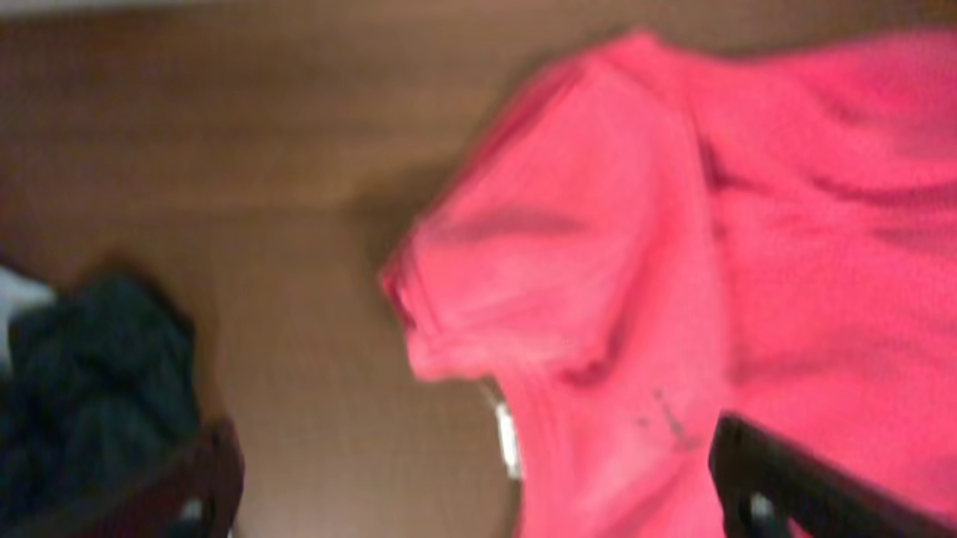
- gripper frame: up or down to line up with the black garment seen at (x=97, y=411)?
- down
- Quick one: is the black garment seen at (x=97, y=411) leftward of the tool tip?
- yep
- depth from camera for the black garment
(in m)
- ~0.277 m
